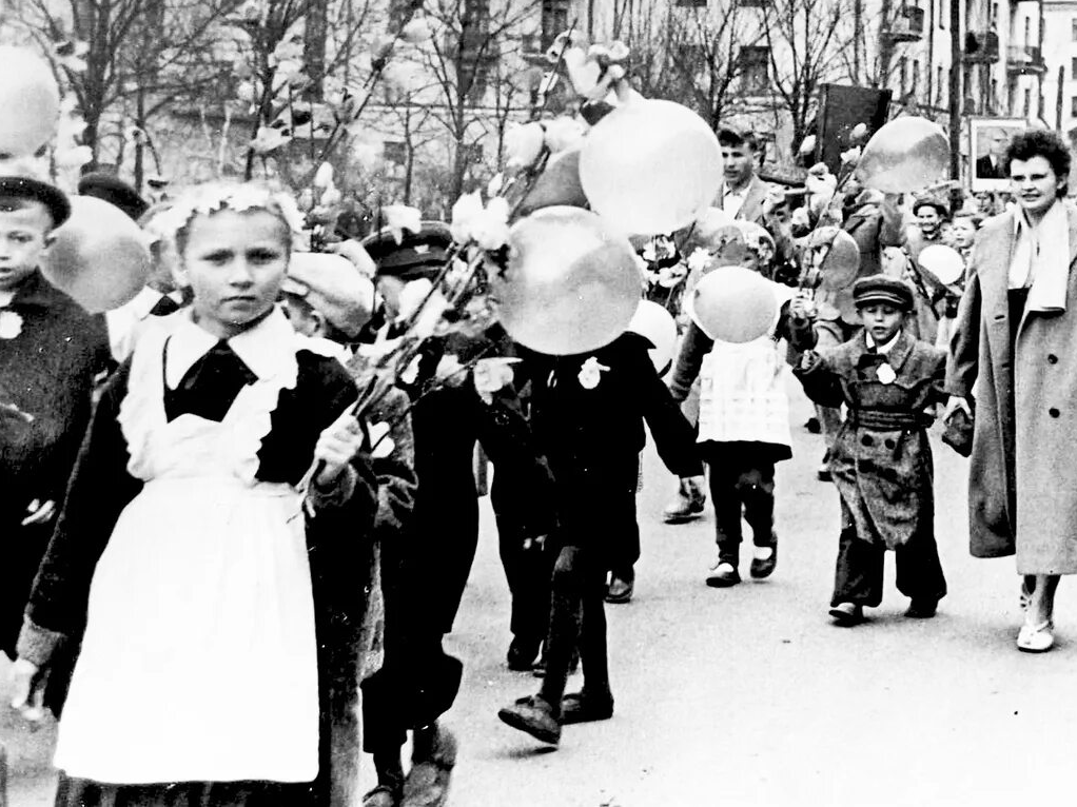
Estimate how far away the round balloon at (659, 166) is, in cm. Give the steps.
Edges: (578, 166), (722, 166)
Physical span ~ 31.5 cm
Apparent span = 722 - 578 = 144 px
Focal length ~ 1930 px
Distance from the camera = focal length * physical span / apparent span = 1930 * 31.5 / 144 = 422.2 cm
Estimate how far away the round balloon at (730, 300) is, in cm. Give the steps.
Edges: (691, 303), (782, 303)
Physical span ~ 33.9 cm
Apparent span = 782 - 691 = 91 px
Distance from the camera = focal length * physical span / apparent span = 1930 * 33.9 / 91 = 719.0 cm
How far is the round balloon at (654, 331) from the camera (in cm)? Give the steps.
Edges: (637, 305), (674, 358)
Physical span ~ 26.5 cm
Apparent span = sqrt((674 - 637)**2 + (358 - 305)**2) = 65 px
Distance from the camera = focal length * physical span / apparent span = 1930 * 26.5 / 65 = 786.8 cm
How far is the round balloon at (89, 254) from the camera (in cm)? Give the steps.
Edges: (54, 231), (138, 294)
Physical span ~ 26.7 cm
Apparent span = sqrt((138 - 54)**2 + (294 - 231)**2) = 105 px
Distance from the camera = focal length * physical span / apparent span = 1930 * 26.7 / 105 = 490.8 cm
